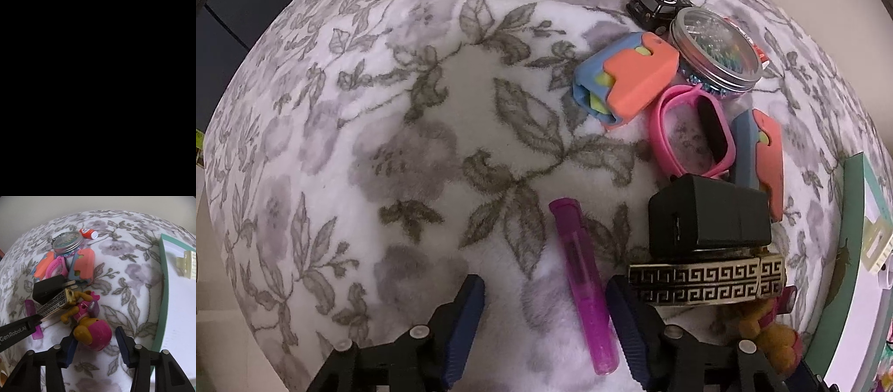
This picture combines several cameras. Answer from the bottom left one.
What depth would a depth sensor at the camera report for the red bottle at column 88, row 233 in cm? Tell me briefly.
About 19.7cm from the camera.
Looking at this photo, what's the depth of the spot at pixel column 58, row 348 in cm? Tell me briefly.
6.8cm, roughly.
Less than 20cm from the camera: is that where the spot at pixel column 135, row 327 is?
Yes.
how far away is the spot at pixel column 160, row 339 from the camera in this shot
(Unit: cm) Tell me briefly.
8.4cm or so.
What's the range from the camera to the spot at pixel column 146, row 357 in cm? Tell me briefly.
Depth: 5.6cm.
Which one is deeper in the image, the spot at pixel column 145, row 246 or the spot at pixel column 135, row 329? Answer in a sentence.
The spot at pixel column 145, row 246, it's more distant.
I'd like the distance from the camera to the spot at pixel column 59, row 236. (Unit: cm) Tell me briefly.
About 20.3cm.
